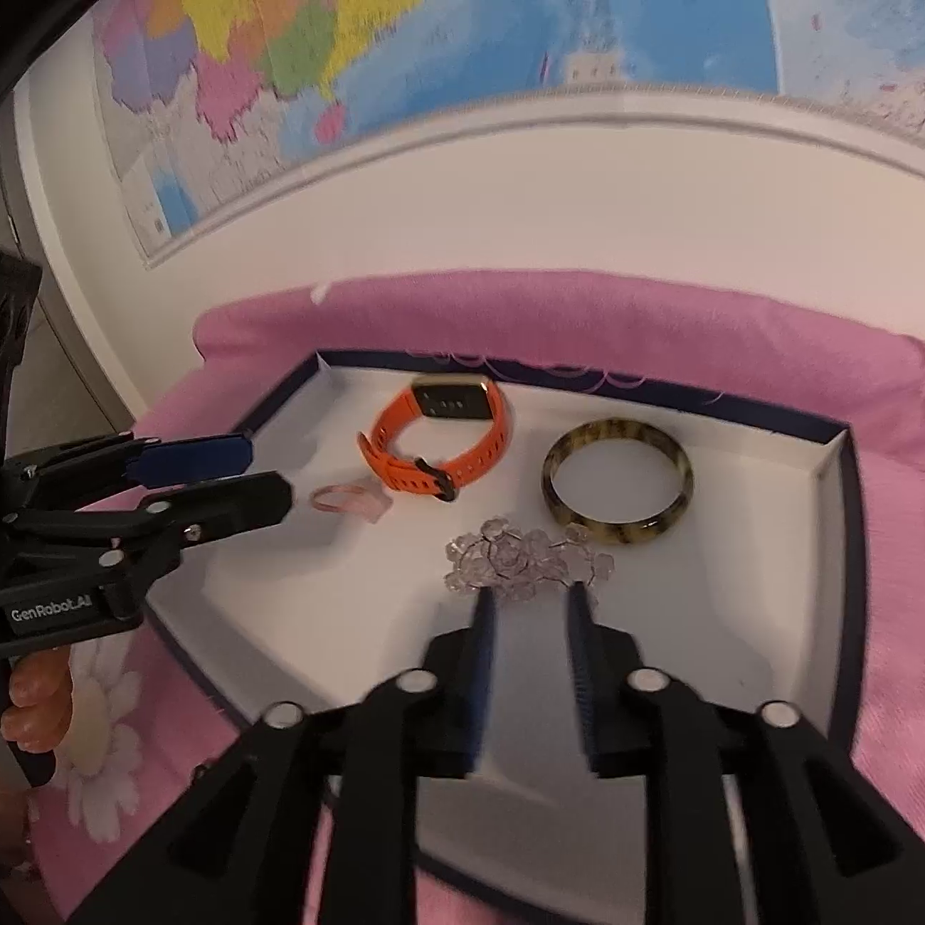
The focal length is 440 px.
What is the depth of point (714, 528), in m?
0.156
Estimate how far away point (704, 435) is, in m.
0.176
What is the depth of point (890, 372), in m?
0.165
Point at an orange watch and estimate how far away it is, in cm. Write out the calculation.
Position in the image: (432, 396)
Opposite edges: (386, 485), (495, 385)
Span in pixels = √((495 - 386)² + (485 - 385)²) = 148 px
True span ≈ 6.7 cm
Distance = focal length × true span / span in pixels = 440 × 6.7 / 148 = 19.9 cm
